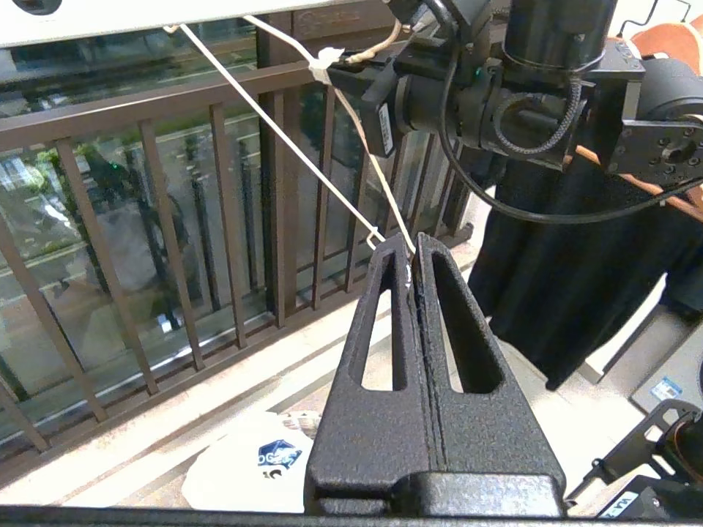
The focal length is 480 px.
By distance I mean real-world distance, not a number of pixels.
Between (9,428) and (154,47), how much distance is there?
2.876 ft

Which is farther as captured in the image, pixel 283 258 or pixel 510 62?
pixel 283 258

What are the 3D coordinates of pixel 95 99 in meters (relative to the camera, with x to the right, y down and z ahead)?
(-0.420, -0.270, 0.794)

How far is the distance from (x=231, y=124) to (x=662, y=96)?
2.623 feet

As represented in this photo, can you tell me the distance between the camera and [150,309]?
111.5cm

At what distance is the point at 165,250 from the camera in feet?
3.380

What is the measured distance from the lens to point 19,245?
32.78 inches

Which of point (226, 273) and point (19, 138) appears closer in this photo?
point (19, 138)

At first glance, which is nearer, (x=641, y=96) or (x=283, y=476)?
(x=641, y=96)

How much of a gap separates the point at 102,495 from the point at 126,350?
438 mm

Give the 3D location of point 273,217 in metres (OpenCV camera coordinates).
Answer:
(-0.187, -0.109, 1.152)

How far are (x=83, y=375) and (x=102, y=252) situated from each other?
1.120 feet

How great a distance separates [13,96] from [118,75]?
0.154m

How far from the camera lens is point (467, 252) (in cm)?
176.8

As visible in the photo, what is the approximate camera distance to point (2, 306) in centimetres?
87.8

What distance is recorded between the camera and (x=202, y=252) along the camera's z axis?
1106 millimetres

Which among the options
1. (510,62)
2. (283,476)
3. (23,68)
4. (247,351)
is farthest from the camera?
(247,351)

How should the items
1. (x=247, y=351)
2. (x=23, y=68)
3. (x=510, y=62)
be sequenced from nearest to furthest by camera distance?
(x=510, y=62)
(x=23, y=68)
(x=247, y=351)

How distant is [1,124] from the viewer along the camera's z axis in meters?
0.710

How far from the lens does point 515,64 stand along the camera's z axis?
299mm

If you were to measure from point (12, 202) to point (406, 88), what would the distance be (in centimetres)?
73.0

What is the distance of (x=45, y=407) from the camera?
1095mm

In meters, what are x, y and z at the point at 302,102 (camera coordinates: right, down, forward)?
(-0.103, -0.338, 1.011)
